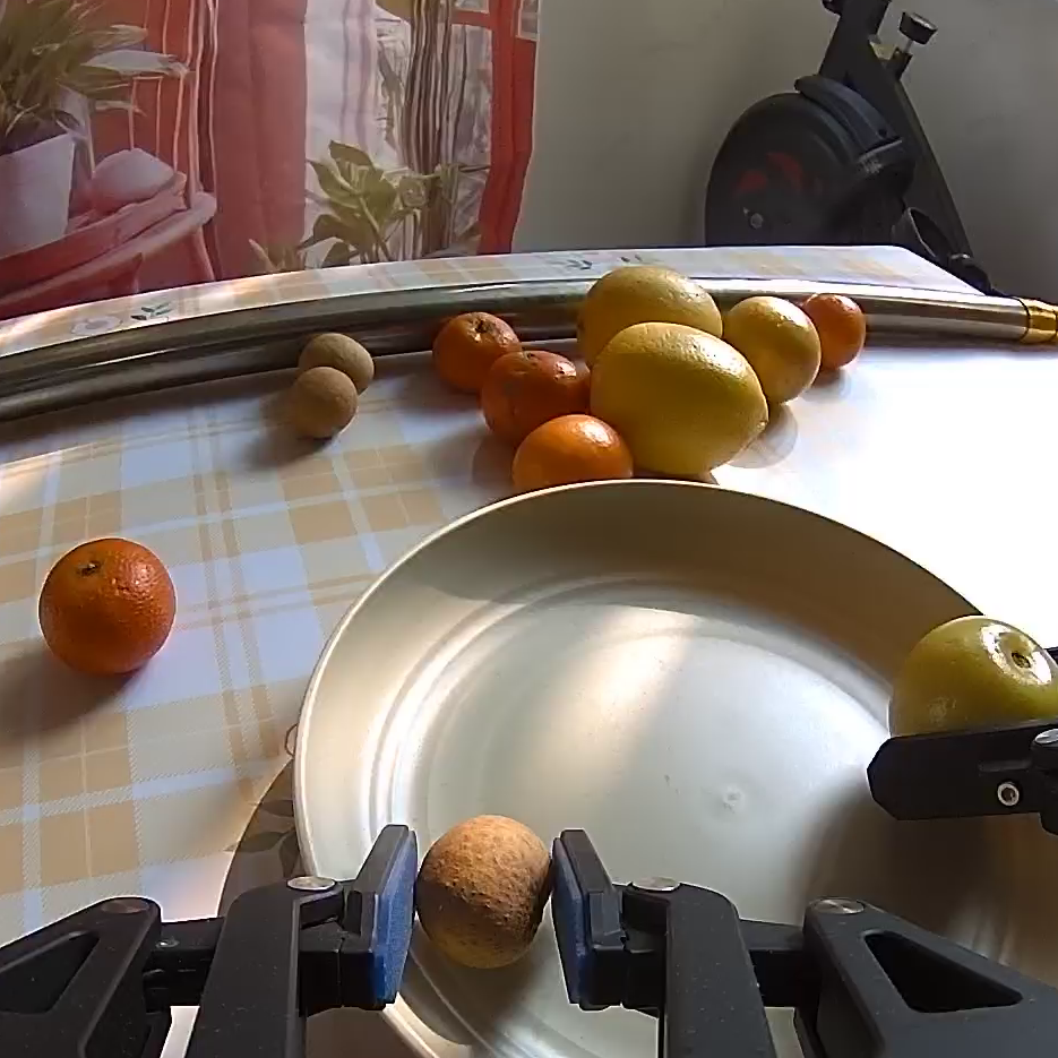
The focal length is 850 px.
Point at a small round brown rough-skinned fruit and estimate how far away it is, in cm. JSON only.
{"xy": [482, 891], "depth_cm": 13.7}
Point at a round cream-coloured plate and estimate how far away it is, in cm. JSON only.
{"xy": [607, 584], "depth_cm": 23.9}
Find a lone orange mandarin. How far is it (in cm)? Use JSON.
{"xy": [106, 604], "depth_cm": 19.7}
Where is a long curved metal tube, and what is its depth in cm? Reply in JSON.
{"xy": [42, 362], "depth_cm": 29.2}
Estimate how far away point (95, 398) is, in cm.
30.5
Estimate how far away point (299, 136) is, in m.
0.690
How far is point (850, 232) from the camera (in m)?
1.055
